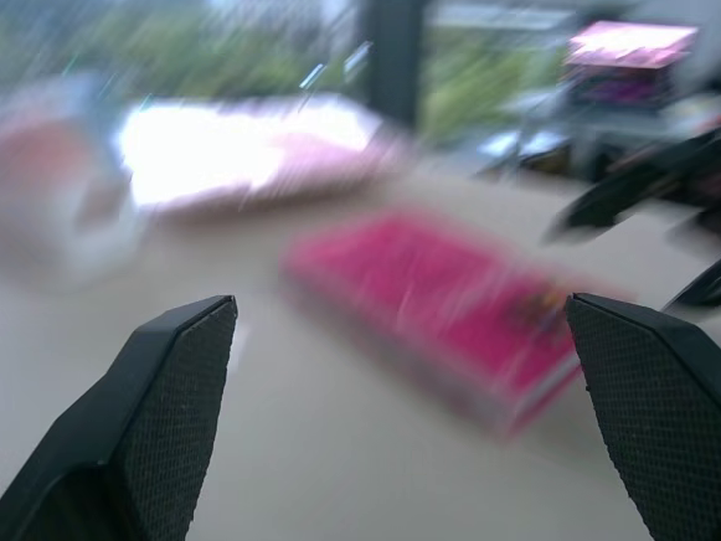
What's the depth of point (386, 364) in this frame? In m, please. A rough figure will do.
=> About 0.27 meters
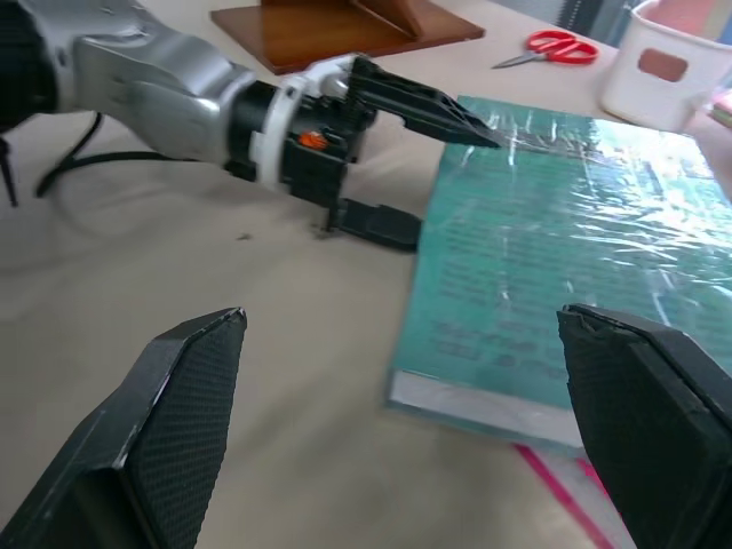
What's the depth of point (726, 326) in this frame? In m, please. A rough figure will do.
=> About 0.17 meters
